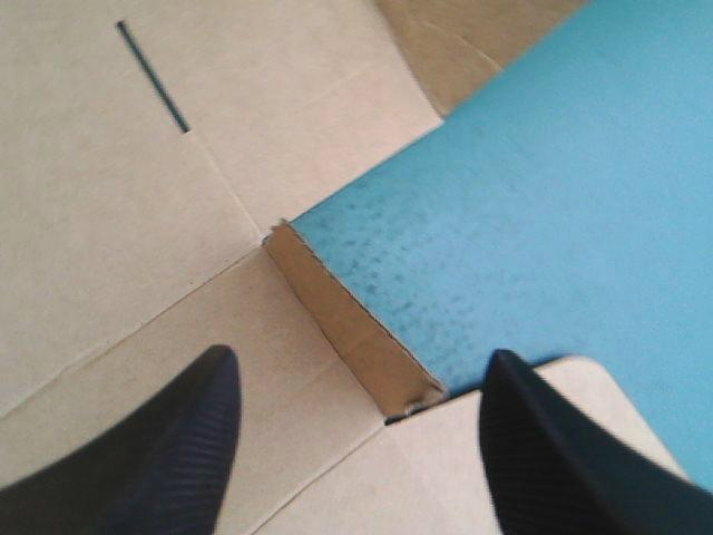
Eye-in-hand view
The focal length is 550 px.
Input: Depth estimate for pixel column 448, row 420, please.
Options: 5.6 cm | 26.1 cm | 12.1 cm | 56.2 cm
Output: 26.1 cm
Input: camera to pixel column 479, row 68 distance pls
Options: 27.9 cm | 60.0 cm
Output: 27.9 cm
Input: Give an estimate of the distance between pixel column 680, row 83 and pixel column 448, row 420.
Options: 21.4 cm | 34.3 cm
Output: 21.4 cm
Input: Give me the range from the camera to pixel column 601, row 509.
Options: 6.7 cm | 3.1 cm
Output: 6.7 cm
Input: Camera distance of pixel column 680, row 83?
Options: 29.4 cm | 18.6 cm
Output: 29.4 cm
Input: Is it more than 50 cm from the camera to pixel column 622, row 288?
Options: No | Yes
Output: No
